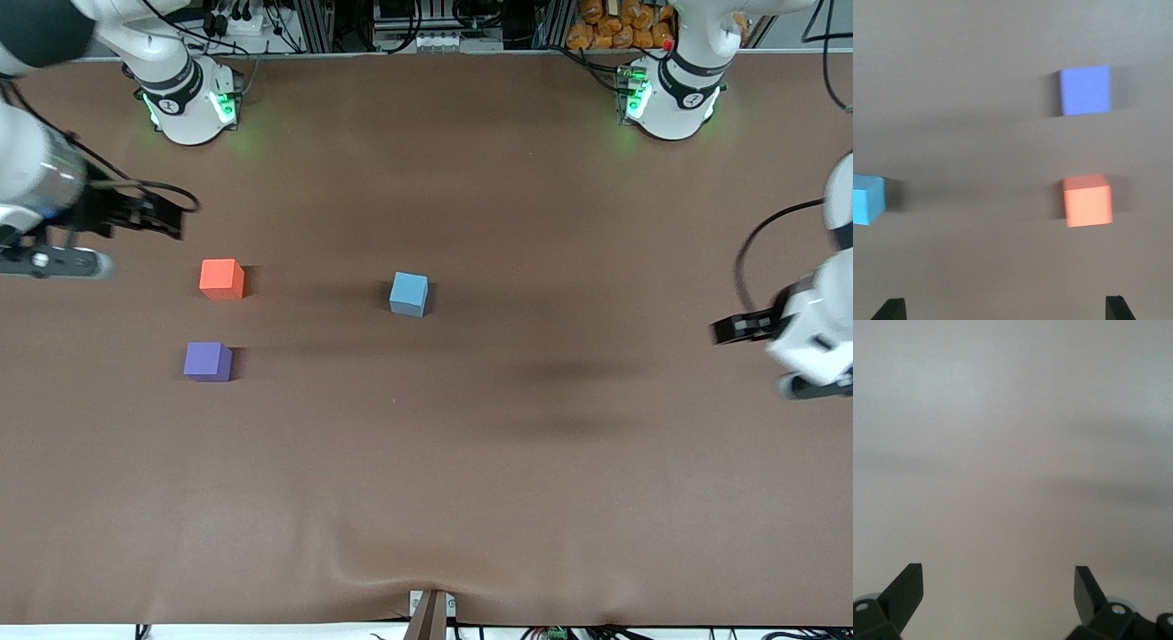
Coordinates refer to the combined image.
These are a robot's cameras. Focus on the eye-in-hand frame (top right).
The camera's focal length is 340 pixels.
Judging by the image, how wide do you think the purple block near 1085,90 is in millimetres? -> 66
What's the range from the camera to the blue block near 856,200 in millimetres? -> 506
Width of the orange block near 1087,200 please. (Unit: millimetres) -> 69
